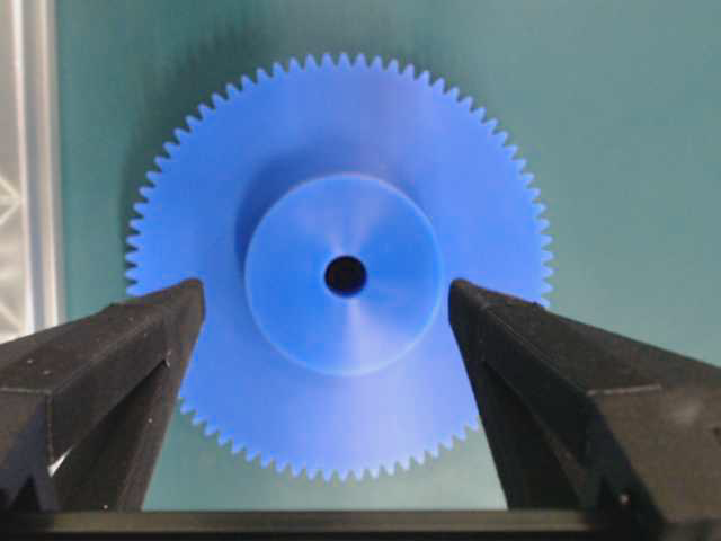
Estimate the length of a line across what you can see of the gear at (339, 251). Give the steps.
True span ≈ 11.5 cm
Edges: (232, 445), (433, 83)
Apparent span = sqrt((433 - 232)^2 + (445 - 83)^2) = 414 px
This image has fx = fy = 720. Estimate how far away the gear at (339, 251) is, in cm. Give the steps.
Distance = focal length * true span / apparent span = 720 * 11.5 / 414 = 20.0 cm
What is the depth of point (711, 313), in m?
0.217
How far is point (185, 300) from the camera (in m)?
0.148
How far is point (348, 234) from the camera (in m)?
0.191
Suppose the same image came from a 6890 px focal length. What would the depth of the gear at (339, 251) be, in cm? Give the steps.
Distance = focal length * true span / apparent span = 6890 * 11.5 / 414 = 191.4 cm
